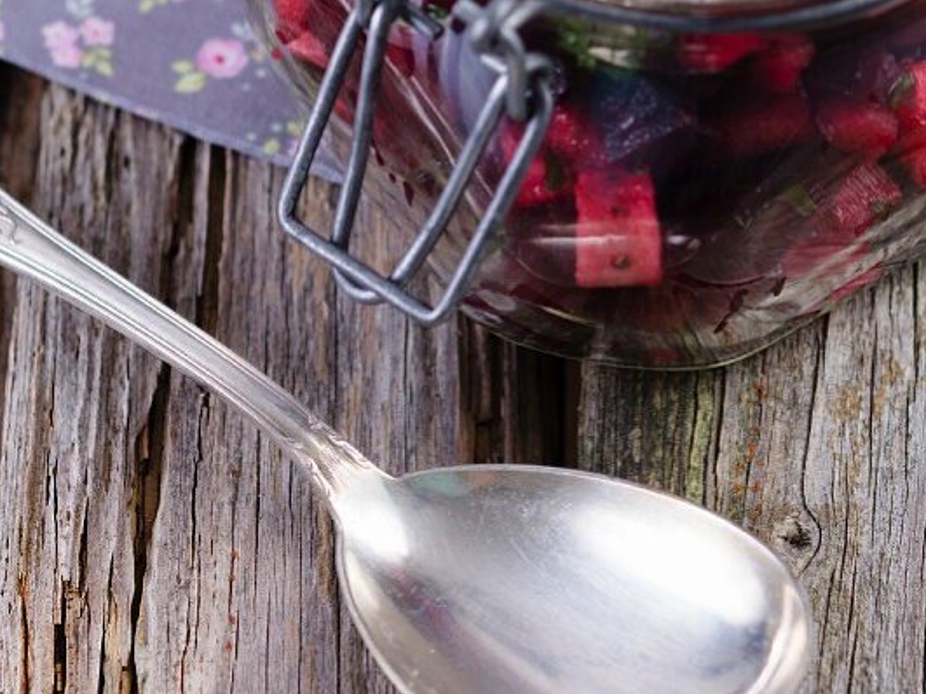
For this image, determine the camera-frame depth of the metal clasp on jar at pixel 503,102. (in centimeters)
32.7 centimeters
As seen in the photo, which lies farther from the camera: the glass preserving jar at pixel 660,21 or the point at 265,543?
the point at 265,543
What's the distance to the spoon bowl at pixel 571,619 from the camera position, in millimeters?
360 millimeters
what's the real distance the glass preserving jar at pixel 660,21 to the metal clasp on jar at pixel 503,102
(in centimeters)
2.1 centimeters
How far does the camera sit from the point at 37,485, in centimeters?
39.2 centimeters
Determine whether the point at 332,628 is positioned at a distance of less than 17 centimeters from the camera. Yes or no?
no
